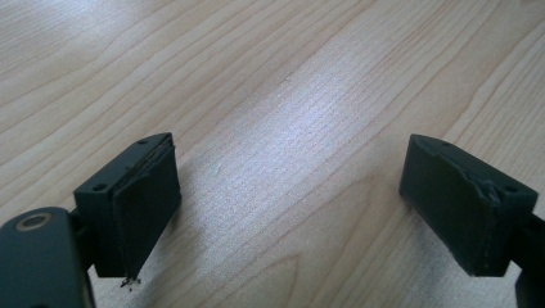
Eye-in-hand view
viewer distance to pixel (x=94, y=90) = 11.8 centimeters.
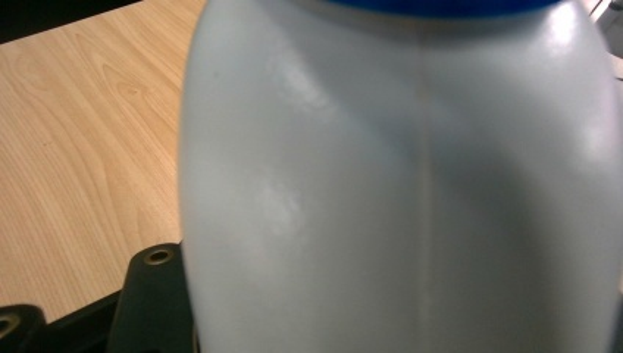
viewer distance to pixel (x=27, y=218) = 24.3 centimeters.
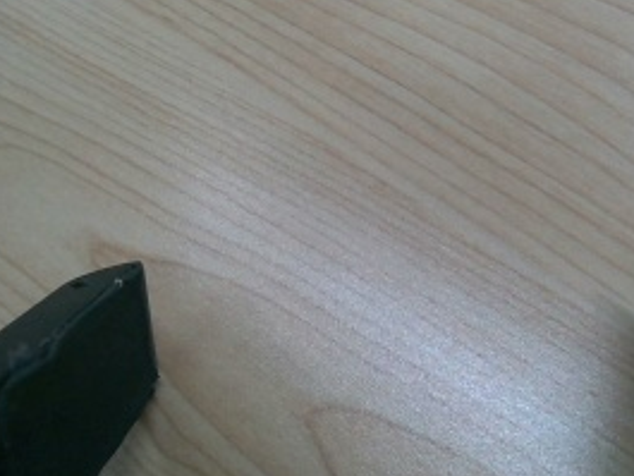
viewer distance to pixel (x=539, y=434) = 8.7 centimeters.
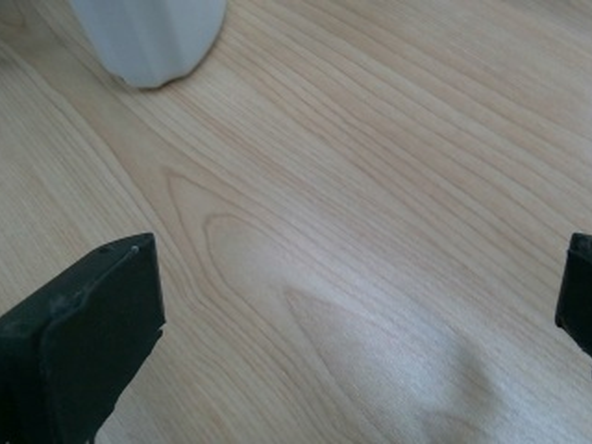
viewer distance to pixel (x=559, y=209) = 14.4 centimeters.
